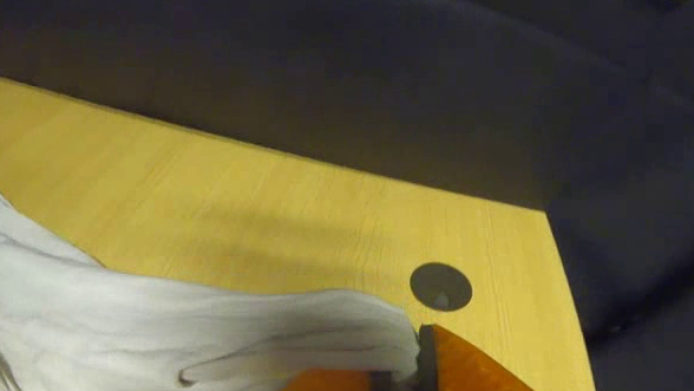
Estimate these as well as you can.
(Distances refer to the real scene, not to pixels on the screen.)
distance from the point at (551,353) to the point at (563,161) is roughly 0.202 m
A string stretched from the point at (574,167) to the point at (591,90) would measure 0.105 m.
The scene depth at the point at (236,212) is 0.329 m.
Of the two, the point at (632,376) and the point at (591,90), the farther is the point at (632,376).
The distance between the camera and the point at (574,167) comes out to 0.315 m.
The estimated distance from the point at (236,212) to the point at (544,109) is 0.280 m.
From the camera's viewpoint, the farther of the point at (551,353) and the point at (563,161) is the point at (563,161).
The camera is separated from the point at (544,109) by 0.264 m.
